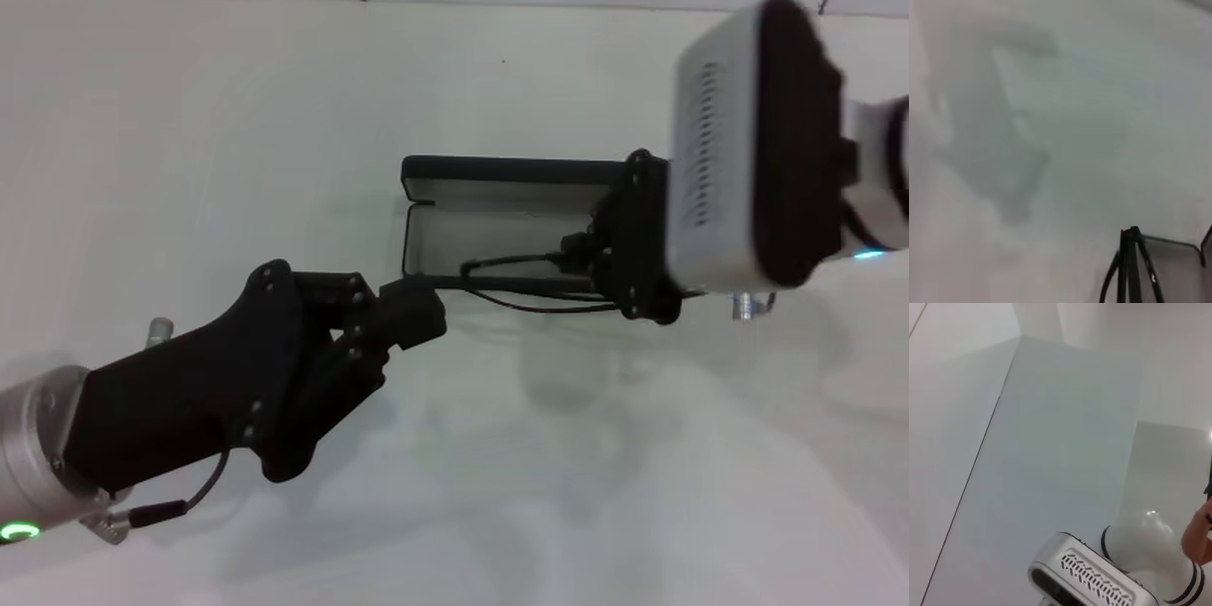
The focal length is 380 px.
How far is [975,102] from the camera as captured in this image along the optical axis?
0.35 metres

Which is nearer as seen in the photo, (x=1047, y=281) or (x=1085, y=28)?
(x=1047, y=281)

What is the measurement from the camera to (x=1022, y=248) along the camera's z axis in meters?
0.28

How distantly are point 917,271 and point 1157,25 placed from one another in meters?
0.46

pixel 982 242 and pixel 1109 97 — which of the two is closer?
pixel 982 242

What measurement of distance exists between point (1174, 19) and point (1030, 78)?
309mm

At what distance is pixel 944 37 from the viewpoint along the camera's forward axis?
38.0 cm

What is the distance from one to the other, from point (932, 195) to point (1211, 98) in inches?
14.69

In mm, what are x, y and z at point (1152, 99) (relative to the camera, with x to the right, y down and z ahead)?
(108, -61, 447)

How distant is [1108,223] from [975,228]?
0.360 ft

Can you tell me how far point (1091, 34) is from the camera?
478 mm

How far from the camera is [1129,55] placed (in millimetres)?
483

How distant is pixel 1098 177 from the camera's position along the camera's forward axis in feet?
1.14

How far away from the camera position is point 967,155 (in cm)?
31.3

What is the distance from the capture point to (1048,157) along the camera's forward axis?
34.2 centimetres

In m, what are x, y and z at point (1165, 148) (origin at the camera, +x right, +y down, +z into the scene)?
(0.112, -0.003, 0.405)

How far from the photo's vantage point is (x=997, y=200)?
29.9 centimetres

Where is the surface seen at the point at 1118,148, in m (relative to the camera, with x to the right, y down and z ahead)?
(0.058, -0.003, 0.380)

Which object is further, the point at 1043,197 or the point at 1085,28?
the point at 1085,28

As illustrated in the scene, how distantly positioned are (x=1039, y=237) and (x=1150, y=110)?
21.6 centimetres

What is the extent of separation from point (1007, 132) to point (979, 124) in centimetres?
2.4
